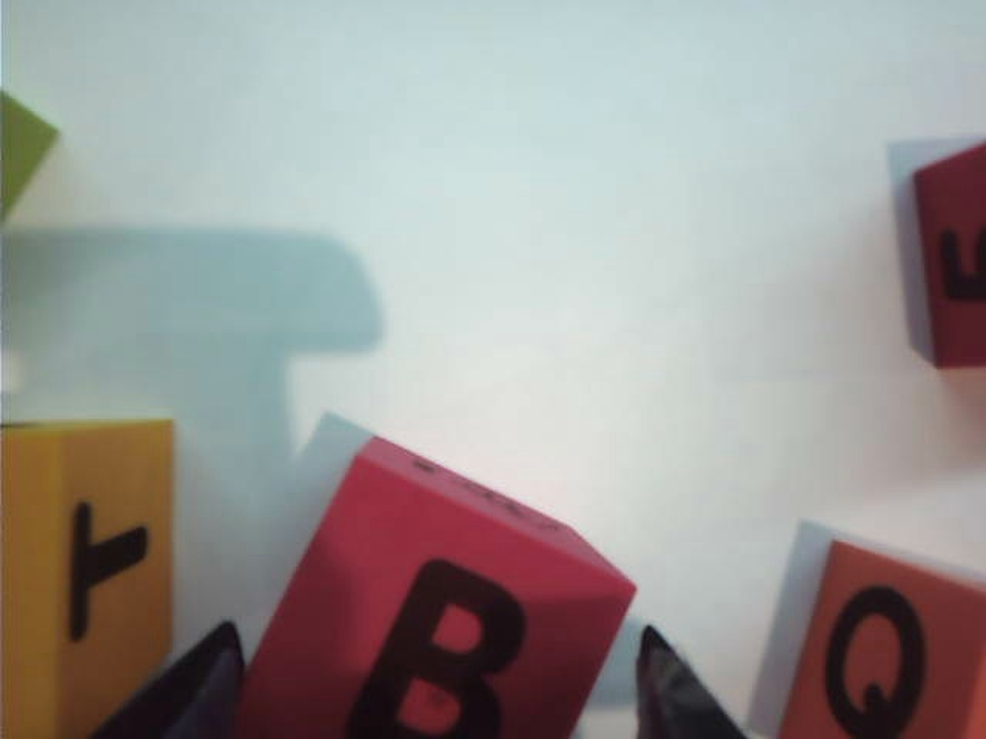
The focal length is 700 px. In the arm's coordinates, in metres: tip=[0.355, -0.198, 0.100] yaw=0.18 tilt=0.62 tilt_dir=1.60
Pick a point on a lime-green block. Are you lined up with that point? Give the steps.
Lime-green block: pixel (23, 147)
Spot straight below the gripper: (437, 634)
Gap right in the picture: about -0.086 m
Gap up in the picture: about 0.085 m
Picture right, in the arm's axes = (cos(yaw), sin(yaw)) = (cos(0.18), sin(0.18)) = (0.984, 0.179)
Picture up, in the arm's axes = (-sin(yaw), cos(yaw)) = (-0.179, 0.984)
Move = gap right * picture right + gap up * picture up = -0.086 * (0.984, 0.179) + 0.085 * (-0.179, 0.984) = (-0.100, 0.068) m
New position = tip + move = (0.355, -0.198) + (-0.100, 0.068) = (0.255, -0.130) m
Distance to move = sqrt((-0.100)^2 + 0.068^2) = 0.121 m
Lined up (within 0.02 m)? 0.121 >= 0.02, so no
